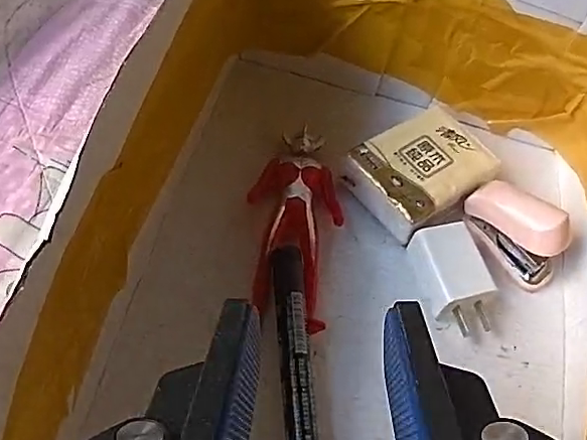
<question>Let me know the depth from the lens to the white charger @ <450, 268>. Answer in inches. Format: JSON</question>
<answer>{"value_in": 11.5}</answer>
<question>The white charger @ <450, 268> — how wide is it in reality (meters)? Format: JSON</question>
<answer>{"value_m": 0.036}</answer>
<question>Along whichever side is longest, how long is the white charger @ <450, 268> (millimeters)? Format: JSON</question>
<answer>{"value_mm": 57}</answer>
